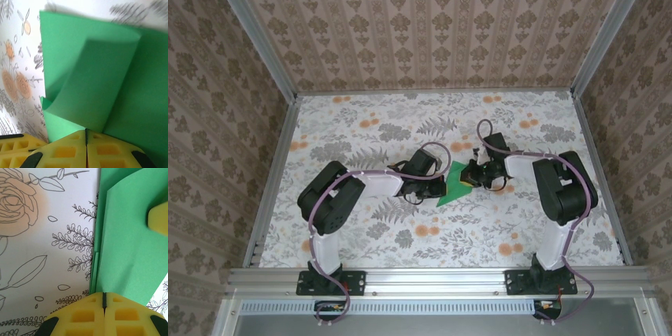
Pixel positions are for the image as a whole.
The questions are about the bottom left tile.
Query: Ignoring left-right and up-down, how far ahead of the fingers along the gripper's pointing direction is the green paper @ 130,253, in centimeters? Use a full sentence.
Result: The gripper's remaining advance to be level with the green paper @ 130,253 is 2.0 centimeters.
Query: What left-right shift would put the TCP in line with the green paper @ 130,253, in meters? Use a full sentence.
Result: Laterally, the green paper @ 130,253 lies away from the gripper tips by 0.018 meters right.
